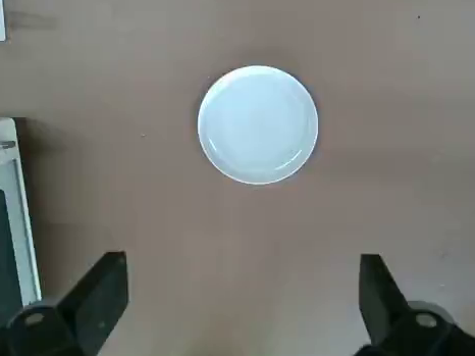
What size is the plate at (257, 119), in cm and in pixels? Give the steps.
Real size ≈ 18.6 cm
Edge pixels: (257, 65), (257, 184)
Size in pixels = 184 - 65 = 119 px
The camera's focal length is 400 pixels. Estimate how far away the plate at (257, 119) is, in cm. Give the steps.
Distance from the camera = focal length · real size / size in pixels = 400 · 18.6 / 119 = 62.5 cm
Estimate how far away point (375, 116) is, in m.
0.627
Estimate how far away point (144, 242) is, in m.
0.672
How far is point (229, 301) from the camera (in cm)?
69.3
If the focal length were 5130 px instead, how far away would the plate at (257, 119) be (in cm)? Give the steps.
Distance from the camera = focal length · real size / size in pixels = 5130 · 18.6 / 119 = 801.8 cm
